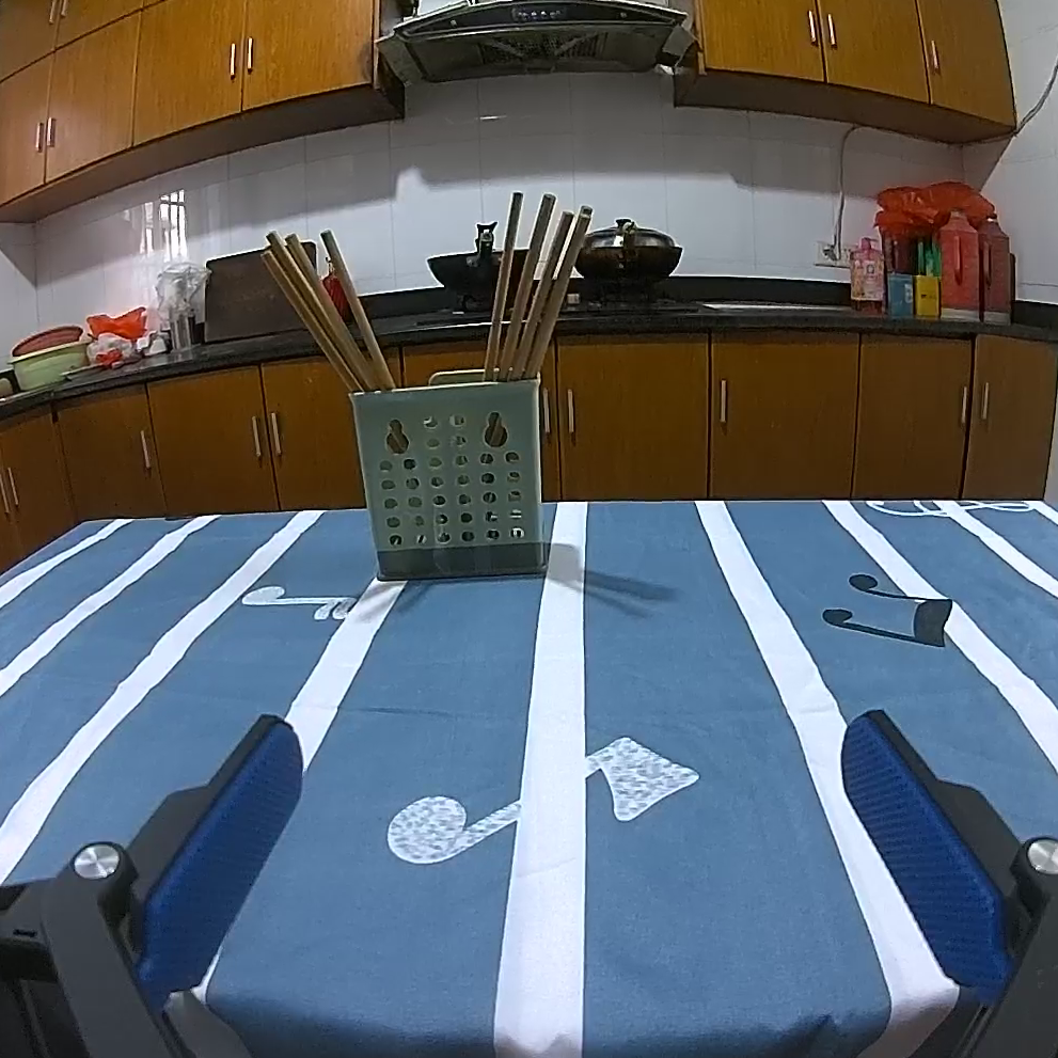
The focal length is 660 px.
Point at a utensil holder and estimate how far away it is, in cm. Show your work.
Location: (448, 454)
Edge pixels: (443, 373), (454, 576)
Span in pixels = √((454 - 443)² + (576 - 373)²) = 203 px
True span ≈ 14.9 cm
Depth = focal length · true span / span in pixels = 660 · 14.9 / 203 = 48.4 cm
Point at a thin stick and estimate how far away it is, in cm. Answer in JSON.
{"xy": [383, 376], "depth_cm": 42.1}
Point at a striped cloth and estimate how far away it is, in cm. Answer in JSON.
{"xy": [573, 891], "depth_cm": 21.9}
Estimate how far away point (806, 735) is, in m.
0.30
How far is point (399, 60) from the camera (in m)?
1.50
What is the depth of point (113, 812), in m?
0.23
